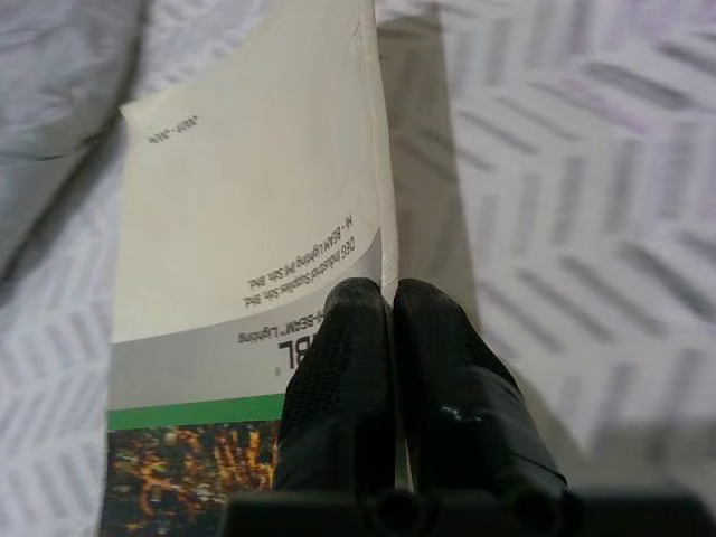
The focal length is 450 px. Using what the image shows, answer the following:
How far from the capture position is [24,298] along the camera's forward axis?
24.6cm

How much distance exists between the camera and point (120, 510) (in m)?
0.174

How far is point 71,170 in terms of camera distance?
25.0 cm

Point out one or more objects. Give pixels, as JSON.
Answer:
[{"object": "cover", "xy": [247, 224]}]

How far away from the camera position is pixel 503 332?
0.138 metres

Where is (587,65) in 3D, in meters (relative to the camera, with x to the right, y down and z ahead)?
(0.077, -0.067, 0.151)

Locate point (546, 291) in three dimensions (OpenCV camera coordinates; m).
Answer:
(0.057, 0.008, 0.136)

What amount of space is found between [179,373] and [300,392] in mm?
120

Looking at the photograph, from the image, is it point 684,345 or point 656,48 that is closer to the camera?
point 684,345

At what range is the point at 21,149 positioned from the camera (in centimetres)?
23.5

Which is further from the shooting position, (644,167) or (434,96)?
(434,96)

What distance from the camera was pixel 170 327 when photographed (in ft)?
0.590

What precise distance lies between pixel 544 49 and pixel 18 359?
0.931 feet

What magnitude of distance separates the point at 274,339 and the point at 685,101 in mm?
145

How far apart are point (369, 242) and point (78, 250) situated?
7.32 inches

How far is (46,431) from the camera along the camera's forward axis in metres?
0.212

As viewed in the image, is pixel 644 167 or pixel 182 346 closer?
pixel 644 167

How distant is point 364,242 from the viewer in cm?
13.5
